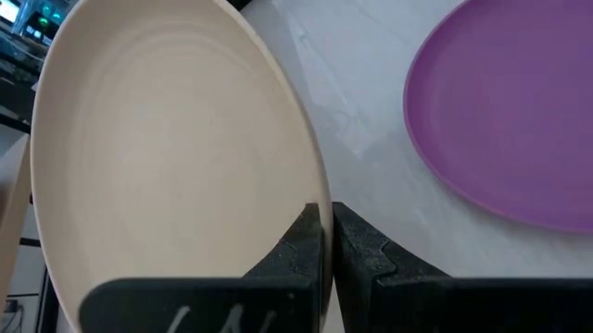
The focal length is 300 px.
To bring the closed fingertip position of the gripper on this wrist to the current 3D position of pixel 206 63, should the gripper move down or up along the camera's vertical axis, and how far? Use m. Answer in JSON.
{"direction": "up", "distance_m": 0.066}

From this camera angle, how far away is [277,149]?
0.386ft

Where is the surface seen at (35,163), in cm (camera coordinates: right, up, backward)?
(-15.3, 0.3, -17.2)

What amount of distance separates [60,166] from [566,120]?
0.307 m

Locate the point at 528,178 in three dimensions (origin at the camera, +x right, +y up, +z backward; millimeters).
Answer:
(136, -5, -176)

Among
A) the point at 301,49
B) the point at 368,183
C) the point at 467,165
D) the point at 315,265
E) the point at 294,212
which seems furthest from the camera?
the point at 301,49

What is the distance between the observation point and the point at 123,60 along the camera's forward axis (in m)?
0.155

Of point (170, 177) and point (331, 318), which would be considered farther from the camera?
point (331, 318)

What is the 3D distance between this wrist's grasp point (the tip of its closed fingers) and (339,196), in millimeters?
142

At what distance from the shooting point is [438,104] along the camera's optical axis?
22.4 centimetres

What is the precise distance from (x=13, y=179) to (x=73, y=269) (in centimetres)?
14.1

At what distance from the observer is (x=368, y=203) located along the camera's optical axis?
0.235 meters

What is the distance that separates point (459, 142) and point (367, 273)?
0.179 m

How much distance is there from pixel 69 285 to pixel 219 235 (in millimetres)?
99

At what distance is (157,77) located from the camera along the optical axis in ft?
0.489

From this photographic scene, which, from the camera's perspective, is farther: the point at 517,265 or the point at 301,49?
the point at 301,49

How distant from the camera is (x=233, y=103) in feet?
0.421

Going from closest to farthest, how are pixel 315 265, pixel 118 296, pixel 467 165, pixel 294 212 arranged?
pixel 118 296, pixel 315 265, pixel 294 212, pixel 467 165

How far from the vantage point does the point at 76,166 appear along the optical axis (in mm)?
178

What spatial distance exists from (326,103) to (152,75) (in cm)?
17.5

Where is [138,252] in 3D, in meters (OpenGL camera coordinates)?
(-0.091, -0.048, -0.169)

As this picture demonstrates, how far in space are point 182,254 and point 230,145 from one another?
6.8cm

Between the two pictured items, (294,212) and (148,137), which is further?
(148,137)

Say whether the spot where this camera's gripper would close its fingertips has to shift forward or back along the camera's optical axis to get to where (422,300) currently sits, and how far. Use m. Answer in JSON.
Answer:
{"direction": "back", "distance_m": 0.070}

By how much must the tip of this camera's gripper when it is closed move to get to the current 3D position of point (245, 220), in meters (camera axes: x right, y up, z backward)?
(-0.034, -0.004, -0.026)

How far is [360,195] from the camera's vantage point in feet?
0.789

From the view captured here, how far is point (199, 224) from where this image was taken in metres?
0.150
